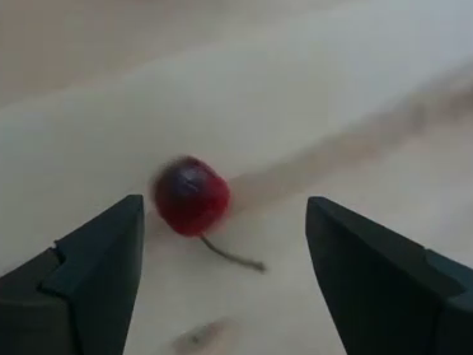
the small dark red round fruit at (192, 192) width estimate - 2.2 cm
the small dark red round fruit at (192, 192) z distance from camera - 11.6 cm
